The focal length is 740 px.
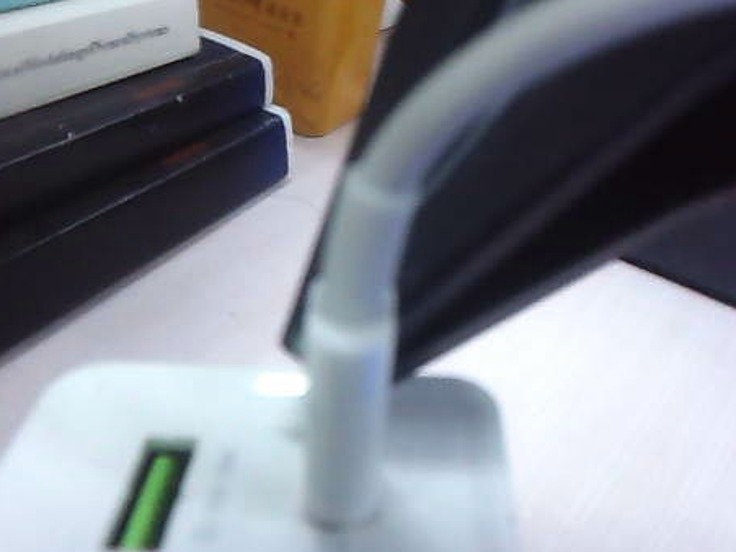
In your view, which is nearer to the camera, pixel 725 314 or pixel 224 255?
pixel 224 255

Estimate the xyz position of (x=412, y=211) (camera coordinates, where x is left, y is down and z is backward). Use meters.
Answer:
(-0.004, -0.005, -0.062)

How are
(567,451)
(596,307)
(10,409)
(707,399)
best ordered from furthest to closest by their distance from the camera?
(596,307) > (707,399) > (567,451) > (10,409)

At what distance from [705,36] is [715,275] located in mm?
292

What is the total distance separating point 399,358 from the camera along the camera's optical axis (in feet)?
0.230

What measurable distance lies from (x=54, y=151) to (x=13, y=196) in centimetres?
1.8

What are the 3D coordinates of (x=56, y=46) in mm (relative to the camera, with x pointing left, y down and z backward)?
(92, -67, -223)

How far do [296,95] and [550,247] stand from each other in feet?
0.976

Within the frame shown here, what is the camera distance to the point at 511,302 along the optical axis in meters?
0.069

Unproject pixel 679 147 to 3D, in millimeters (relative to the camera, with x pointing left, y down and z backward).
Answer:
(-28, -12, -69)

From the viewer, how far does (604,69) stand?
0.188ft

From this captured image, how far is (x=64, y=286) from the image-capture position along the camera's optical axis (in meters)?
0.218

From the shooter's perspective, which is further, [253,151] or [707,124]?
[253,151]

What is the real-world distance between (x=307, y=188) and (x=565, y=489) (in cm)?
16.8

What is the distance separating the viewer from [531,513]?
197 millimetres

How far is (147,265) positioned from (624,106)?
0.708 ft

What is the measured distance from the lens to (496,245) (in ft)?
0.207

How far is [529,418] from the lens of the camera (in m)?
0.227

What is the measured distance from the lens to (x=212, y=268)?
0.257 m

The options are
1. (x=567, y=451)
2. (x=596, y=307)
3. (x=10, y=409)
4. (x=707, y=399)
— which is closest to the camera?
(x=10, y=409)

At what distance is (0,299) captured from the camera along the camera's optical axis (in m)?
0.199

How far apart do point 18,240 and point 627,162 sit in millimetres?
182

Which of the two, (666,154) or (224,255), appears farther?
(224,255)
